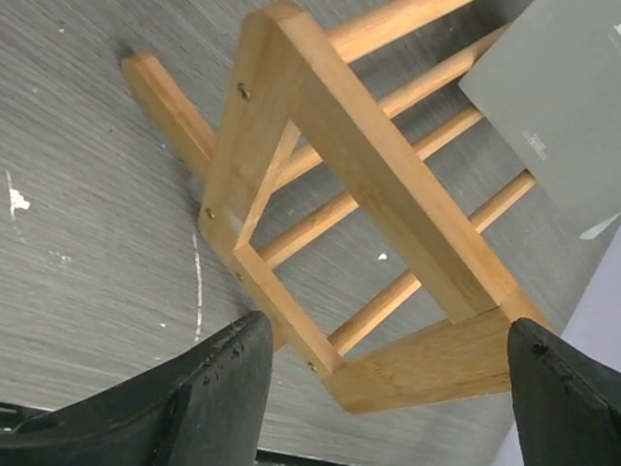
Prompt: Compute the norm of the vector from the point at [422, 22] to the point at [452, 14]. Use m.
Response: Around 0.224 m.

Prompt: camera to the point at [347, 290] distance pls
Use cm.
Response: It's roughly 46.0 cm from the lens.

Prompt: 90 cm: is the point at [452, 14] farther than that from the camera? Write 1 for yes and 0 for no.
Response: 0

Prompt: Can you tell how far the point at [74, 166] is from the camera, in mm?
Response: Somewhere near 298 mm.

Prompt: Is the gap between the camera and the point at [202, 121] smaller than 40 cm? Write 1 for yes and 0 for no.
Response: 1

